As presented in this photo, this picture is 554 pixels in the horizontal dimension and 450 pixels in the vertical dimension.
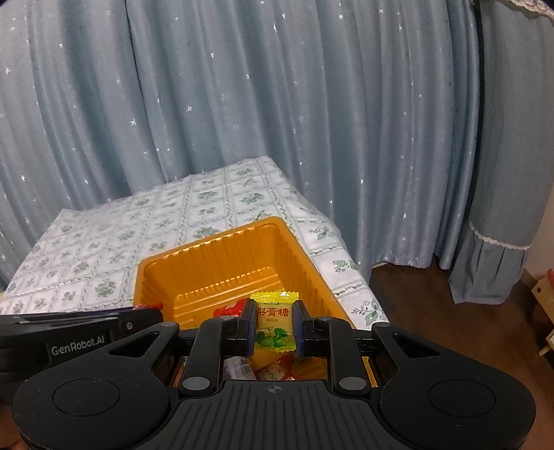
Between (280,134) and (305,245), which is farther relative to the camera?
(280,134)

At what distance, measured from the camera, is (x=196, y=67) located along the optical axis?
698mm

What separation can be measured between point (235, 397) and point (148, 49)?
0.858 metres

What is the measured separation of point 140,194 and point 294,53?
0.668m

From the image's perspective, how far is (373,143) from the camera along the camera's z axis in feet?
3.039

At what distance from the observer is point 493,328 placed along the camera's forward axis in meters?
0.914

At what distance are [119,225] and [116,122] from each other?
0.327 meters

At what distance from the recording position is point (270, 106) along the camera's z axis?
2.662ft

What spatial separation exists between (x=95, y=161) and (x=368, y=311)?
0.930m

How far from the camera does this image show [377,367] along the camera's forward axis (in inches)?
2.91

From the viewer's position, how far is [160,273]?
0.354 metres

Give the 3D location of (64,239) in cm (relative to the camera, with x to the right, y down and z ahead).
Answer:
(-62.9, 3.1, 60.9)

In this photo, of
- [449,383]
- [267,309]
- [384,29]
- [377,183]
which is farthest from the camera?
[377,183]

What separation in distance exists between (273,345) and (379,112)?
988mm

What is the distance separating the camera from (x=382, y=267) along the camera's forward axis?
1.382 meters

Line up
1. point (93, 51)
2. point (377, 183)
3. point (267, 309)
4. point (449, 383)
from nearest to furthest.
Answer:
point (449, 383) → point (267, 309) → point (93, 51) → point (377, 183)

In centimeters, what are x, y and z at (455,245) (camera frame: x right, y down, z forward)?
(90.8, 9.0, 114.0)

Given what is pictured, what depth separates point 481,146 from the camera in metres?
0.825

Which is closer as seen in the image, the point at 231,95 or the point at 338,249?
the point at 338,249

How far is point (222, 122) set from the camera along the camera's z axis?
77.9 cm

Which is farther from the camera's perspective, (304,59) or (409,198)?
(409,198)

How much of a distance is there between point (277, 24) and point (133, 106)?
518 mm

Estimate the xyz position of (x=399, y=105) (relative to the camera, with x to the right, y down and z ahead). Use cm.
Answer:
(48.5, -48.5, 91.4)
